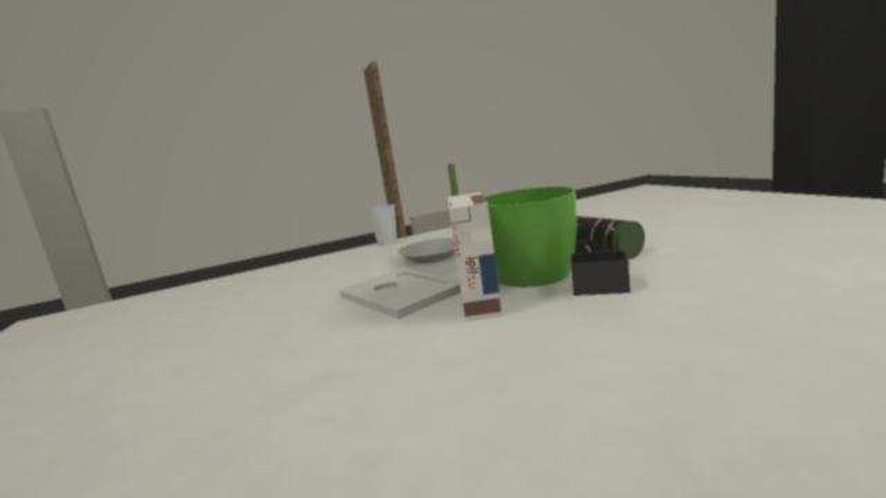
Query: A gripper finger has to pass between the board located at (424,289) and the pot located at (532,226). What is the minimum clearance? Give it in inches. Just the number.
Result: 1.9
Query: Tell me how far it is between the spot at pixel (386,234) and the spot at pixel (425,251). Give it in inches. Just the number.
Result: 6.7
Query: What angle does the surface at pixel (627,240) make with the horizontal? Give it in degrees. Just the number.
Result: 89
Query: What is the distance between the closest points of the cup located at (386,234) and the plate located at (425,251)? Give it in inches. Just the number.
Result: 5.4
